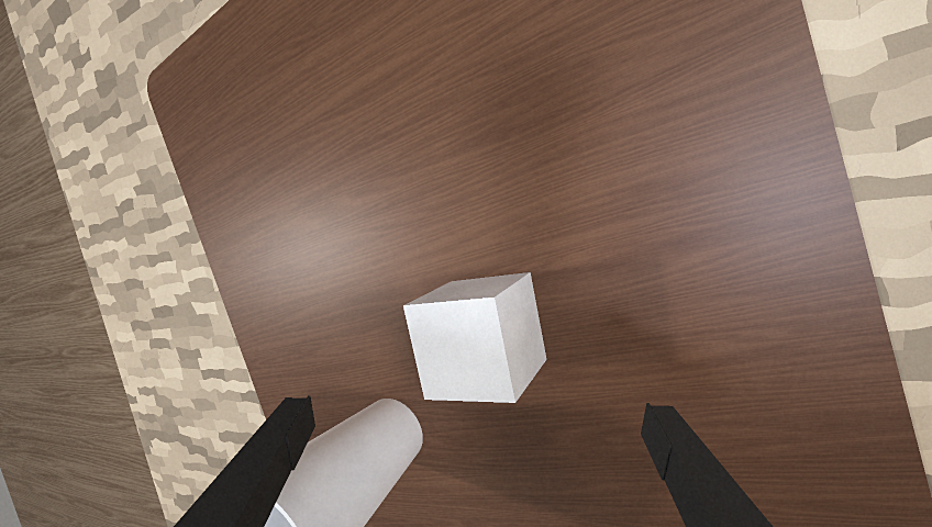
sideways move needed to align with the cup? Left 2.7 inches
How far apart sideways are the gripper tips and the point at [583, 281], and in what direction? Right 2.2 inches
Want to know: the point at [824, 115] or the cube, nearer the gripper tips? The cube
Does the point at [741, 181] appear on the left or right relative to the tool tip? Right
